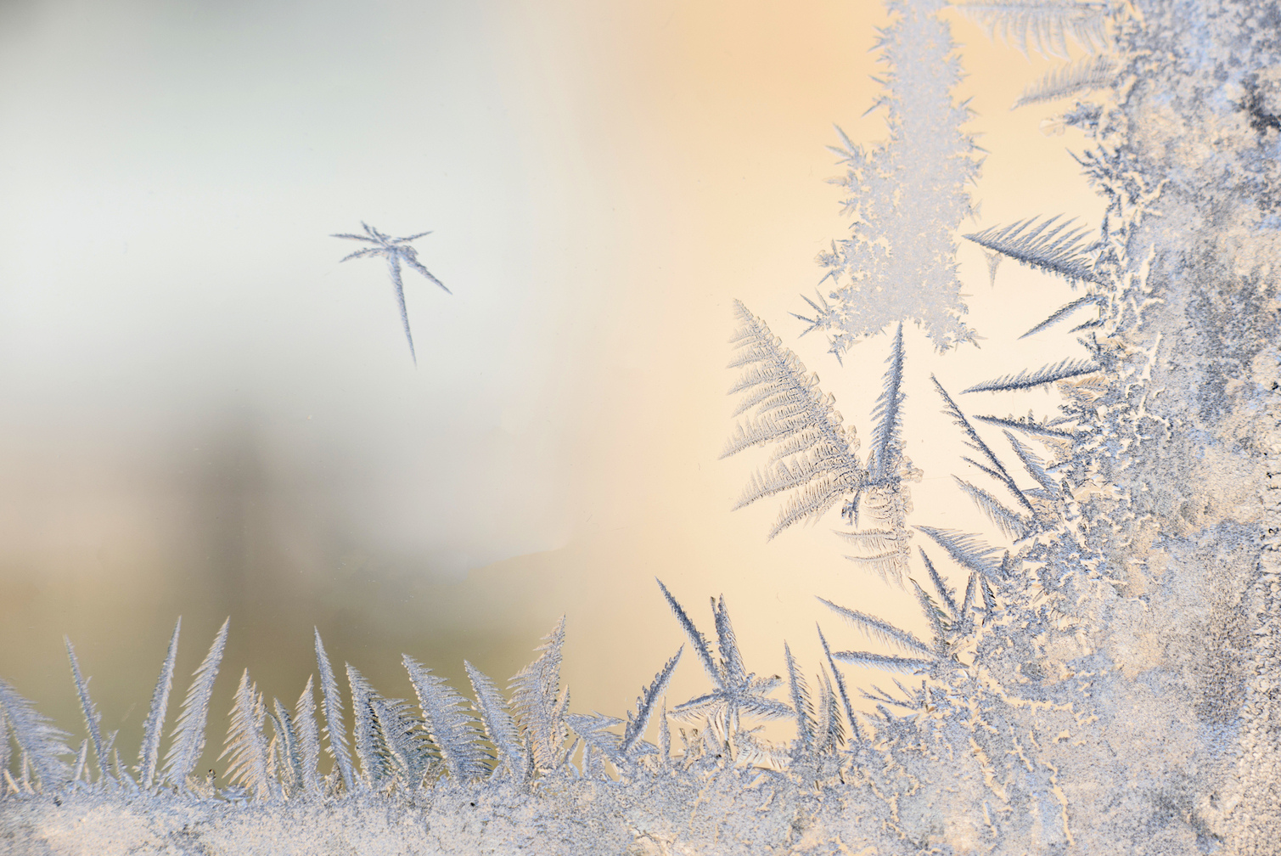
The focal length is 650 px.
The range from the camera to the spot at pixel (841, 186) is 7 centimeters.
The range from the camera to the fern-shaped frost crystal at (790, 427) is 7 centimeters.
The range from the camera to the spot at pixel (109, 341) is 7 centimeters.
